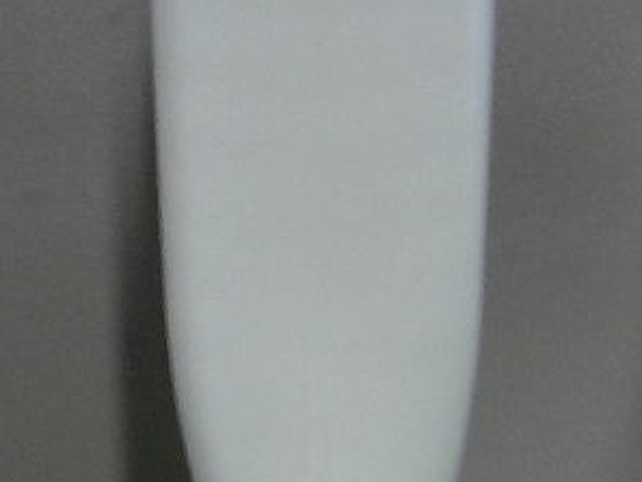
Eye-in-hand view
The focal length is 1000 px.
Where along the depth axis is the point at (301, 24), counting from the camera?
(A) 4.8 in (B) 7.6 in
(A) 4.8 in
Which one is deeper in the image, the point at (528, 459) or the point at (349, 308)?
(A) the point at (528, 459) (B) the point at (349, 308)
(A) the point at (528, 459)
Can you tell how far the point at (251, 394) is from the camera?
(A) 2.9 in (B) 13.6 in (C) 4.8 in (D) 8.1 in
(C) 4.8 in
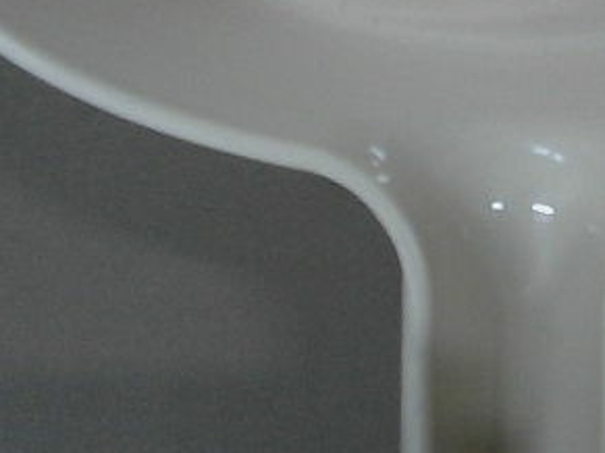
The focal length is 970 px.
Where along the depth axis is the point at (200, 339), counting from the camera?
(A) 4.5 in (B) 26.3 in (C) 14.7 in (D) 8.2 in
(D) 8.2 in
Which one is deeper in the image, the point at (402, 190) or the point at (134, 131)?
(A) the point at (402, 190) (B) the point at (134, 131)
(B) the point at (134, 131)
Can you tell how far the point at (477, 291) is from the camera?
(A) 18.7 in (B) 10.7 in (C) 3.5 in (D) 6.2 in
(D) 6.2 in
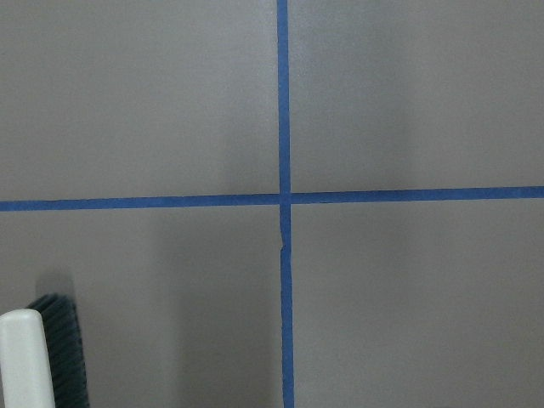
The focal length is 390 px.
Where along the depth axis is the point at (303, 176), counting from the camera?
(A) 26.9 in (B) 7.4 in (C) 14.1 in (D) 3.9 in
(C) 14.1 in
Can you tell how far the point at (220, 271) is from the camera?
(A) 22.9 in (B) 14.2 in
(B) 14.2 in
